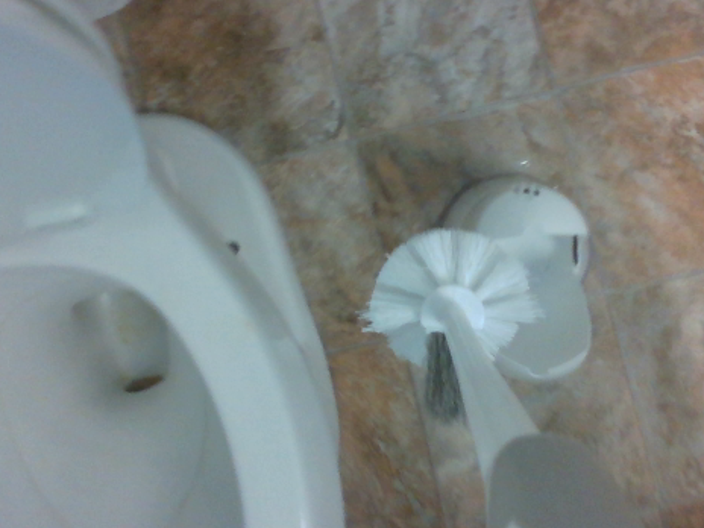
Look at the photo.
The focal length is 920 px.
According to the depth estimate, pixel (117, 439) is 0.750 m from the camera.
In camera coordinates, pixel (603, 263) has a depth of 0.868 m.
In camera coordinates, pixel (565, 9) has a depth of 0.870 m.
